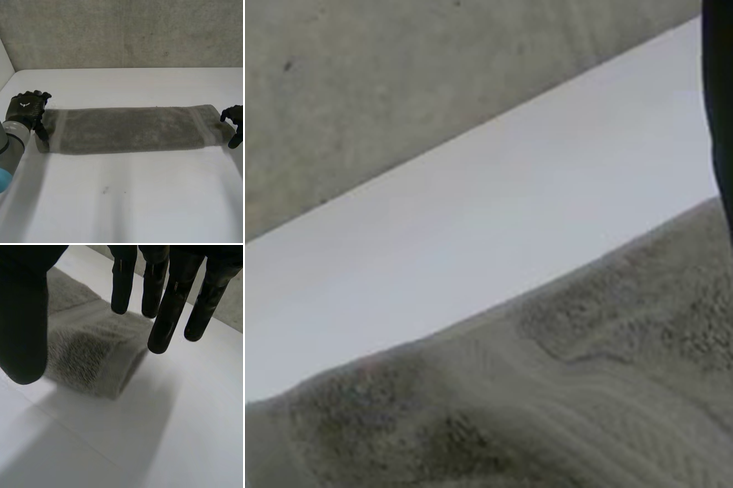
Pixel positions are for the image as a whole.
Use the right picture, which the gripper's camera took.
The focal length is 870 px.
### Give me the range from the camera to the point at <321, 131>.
~24.9 inches.

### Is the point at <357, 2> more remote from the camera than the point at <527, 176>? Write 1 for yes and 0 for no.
1

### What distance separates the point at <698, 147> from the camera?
~18.8 inches.

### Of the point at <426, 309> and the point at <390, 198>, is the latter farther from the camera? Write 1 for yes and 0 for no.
1

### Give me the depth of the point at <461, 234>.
~19.5 inches.

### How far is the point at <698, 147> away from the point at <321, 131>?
~11.1 inches.

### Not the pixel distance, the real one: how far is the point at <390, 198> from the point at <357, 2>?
~5.6 inches.

